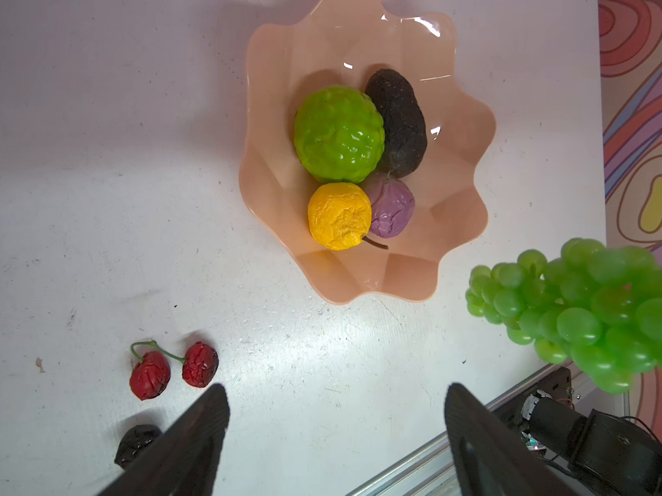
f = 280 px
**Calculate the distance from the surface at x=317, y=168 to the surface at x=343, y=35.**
about 11.0 cm

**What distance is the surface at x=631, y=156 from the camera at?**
about 49.6 cm

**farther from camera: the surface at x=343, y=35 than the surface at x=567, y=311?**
yes

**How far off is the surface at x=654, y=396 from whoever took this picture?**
about 54.6 cm

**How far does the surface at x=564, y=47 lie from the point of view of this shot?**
about 41.9 cm

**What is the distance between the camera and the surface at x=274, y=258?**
about 26.7 cm

